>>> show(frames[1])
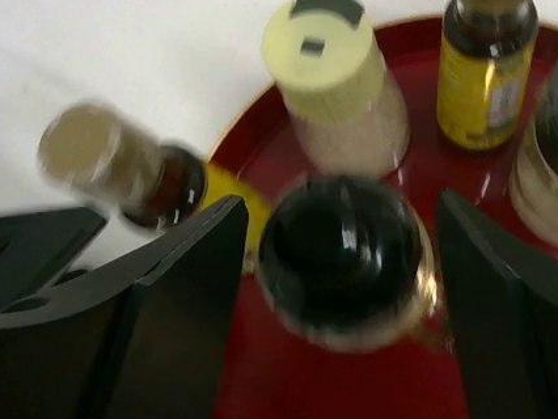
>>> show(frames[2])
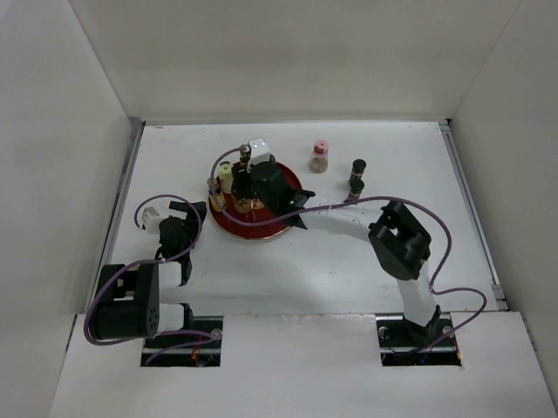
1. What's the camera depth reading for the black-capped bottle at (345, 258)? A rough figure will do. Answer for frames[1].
15cm
